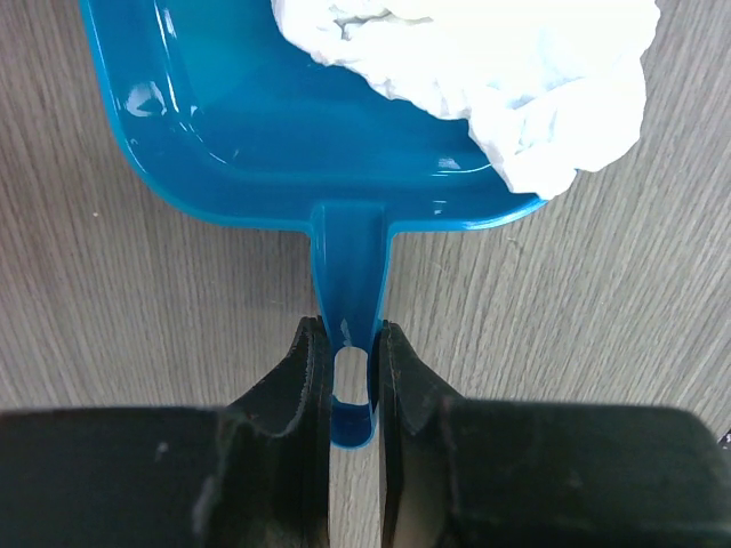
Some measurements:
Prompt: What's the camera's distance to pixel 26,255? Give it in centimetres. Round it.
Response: ~15 cm

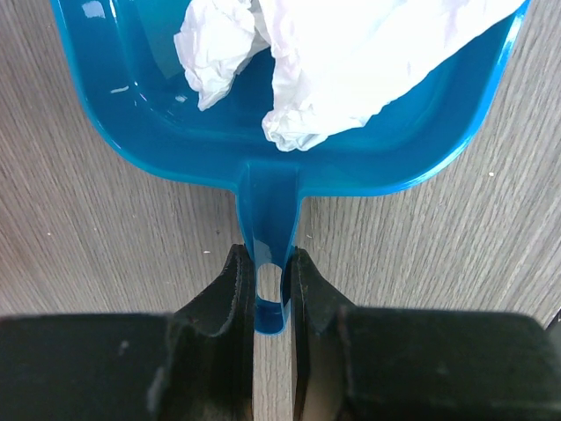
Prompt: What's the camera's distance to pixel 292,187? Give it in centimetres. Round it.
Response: ~11 cm

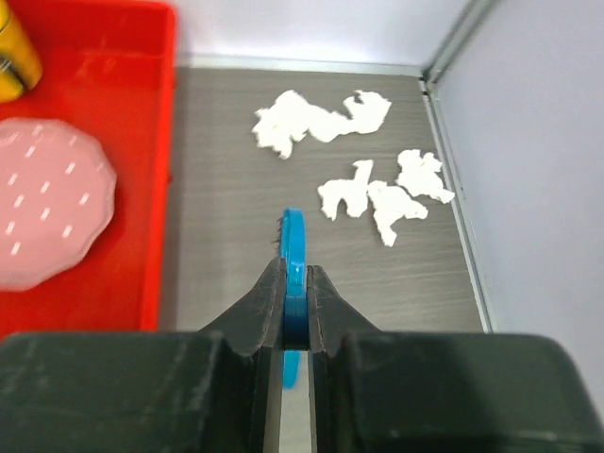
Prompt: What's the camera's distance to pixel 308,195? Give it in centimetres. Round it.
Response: ~48 cm

